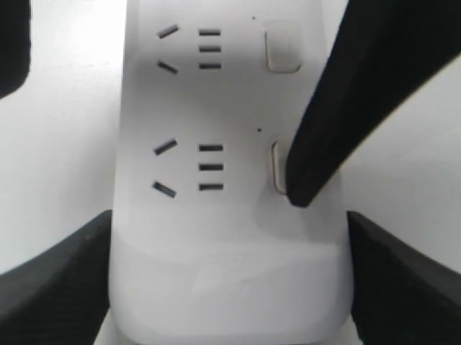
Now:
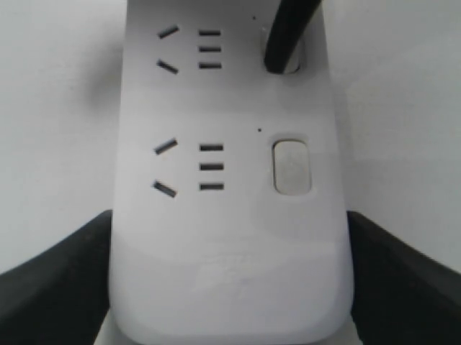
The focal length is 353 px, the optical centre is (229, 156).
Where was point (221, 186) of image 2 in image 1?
[221, 186]
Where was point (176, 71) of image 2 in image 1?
[175, 71]
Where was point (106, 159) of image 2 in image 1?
[107, 160]
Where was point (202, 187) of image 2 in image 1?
[201, 187]
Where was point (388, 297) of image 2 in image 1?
[387, 297]
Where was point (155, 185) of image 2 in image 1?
[154, 186]
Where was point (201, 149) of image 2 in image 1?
[200, 149]
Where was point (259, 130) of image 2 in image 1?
[259, 130]
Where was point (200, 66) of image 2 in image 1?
[200, 66]
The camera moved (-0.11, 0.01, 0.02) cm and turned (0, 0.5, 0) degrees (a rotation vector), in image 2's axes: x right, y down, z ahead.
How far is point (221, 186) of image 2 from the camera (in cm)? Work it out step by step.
In image 1: (221, 186)
Lens distortion: small
Corrected for the turn = (221, 186) rotated by (0, -0.5, 0) degrees = (218, 186)
Shift in x = 218 - 221 = -3 px, too small to triangulate
Depth ≈ 10.3 cm
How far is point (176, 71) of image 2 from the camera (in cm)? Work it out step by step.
In image 1: (175, 71)
Lens distortion: small
Corrected for the turn = (175, 71) rotated by (0, -0.5, 0) degrees = (172, 71)
Shift in x = 172 - 176 = -4 px, too small to triangulate
Depth ≈ 11.3 cm
